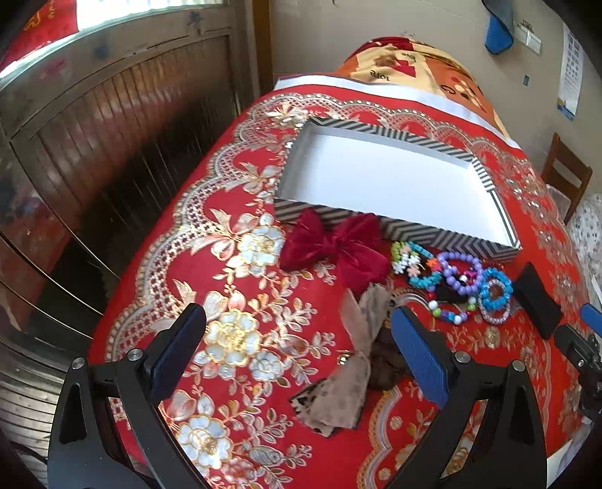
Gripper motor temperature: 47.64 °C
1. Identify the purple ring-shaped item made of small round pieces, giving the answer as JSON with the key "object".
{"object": "beaded bracelet"}
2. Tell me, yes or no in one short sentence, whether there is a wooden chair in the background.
Yes, there is a wooden chair in the background on the right.
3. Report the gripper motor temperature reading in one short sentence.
The gripper motor temperature is 47.64 °C.
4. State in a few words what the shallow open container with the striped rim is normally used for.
Holding or storing small items
5. How far away from the viewer does the spot at pixel (361, 283) sit? Report lengths in mm.
204 mm
